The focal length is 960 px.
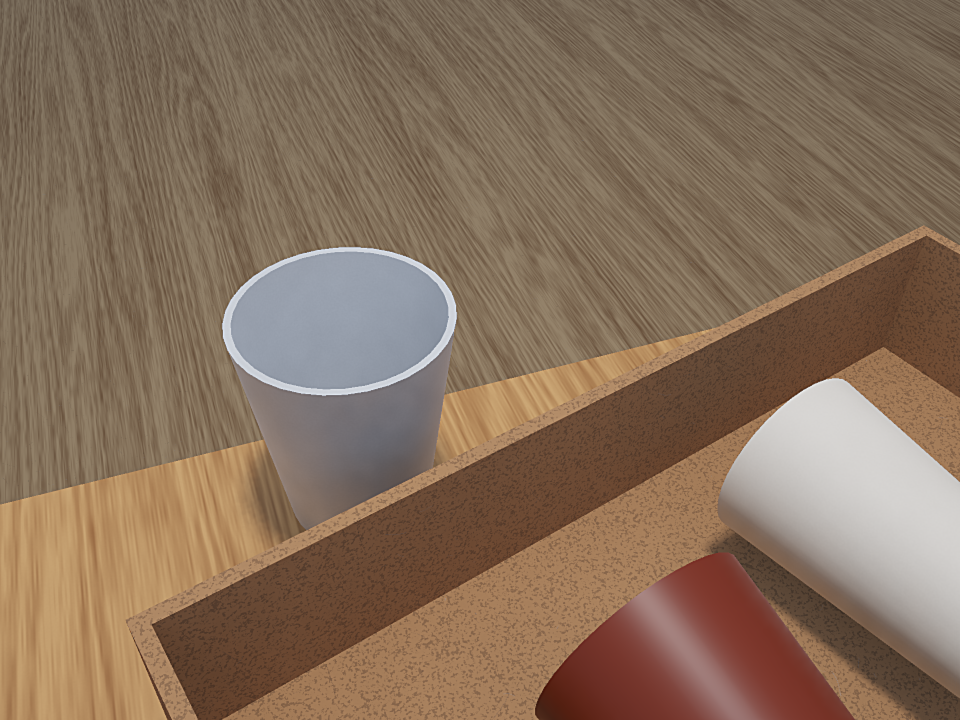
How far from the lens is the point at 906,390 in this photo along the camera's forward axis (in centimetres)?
49.0

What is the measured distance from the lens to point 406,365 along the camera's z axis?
42.5 cm

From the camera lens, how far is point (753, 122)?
7.571 feet

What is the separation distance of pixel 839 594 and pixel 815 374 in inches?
6.06

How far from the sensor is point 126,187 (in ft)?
6.77

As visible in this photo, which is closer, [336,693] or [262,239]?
[336,693]

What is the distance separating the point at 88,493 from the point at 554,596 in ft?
0.71

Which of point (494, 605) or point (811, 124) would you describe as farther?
point (811, 124)

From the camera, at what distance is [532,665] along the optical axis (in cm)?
37.2

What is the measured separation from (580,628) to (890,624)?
11.5 cm

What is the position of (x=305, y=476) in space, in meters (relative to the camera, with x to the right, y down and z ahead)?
(-0.069, 0.046, 0.382)

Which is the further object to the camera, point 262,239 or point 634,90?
point 634,90

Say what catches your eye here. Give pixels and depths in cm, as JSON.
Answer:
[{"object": "cup", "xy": [343, 345], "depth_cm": 42.7}]

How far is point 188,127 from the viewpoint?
2262mm

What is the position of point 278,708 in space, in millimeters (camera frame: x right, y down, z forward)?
(-75, 130, 358)

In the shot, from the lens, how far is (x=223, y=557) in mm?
412

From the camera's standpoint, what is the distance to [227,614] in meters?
0.32

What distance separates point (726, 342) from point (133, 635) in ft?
0.85
